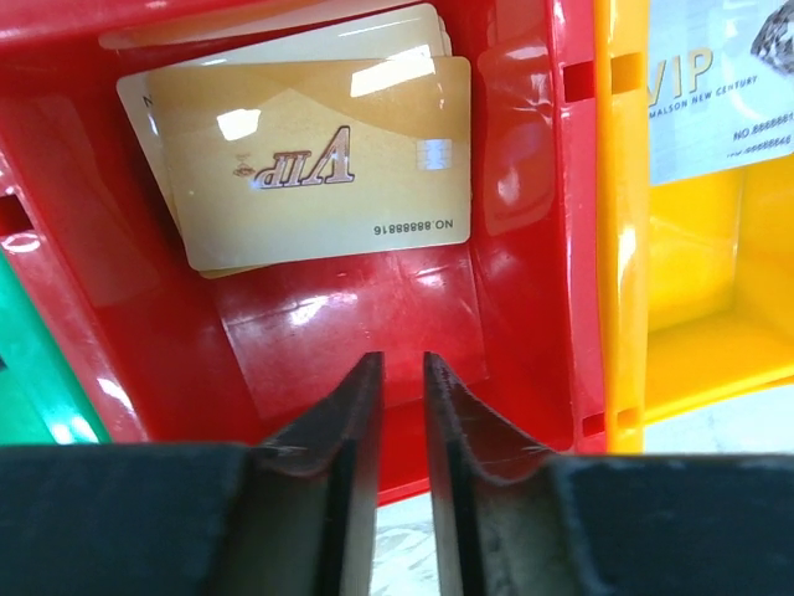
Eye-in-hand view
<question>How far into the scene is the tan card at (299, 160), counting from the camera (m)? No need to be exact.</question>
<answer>0.14 m</answer>
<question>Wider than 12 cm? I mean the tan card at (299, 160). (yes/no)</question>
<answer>no</answer>
